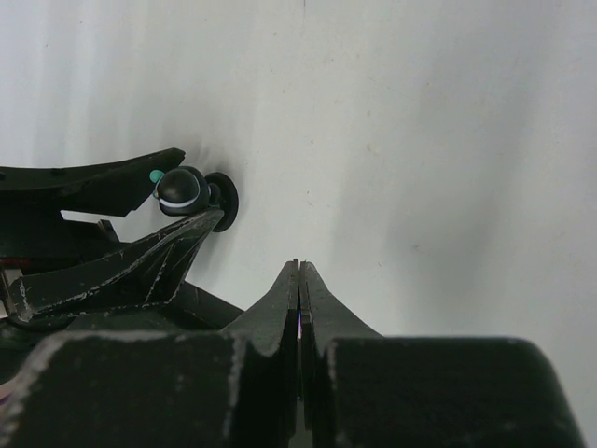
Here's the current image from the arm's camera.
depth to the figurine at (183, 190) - 23.5 cm
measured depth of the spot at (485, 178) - 18.6 cm
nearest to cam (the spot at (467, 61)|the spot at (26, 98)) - the spot at (467, 61)
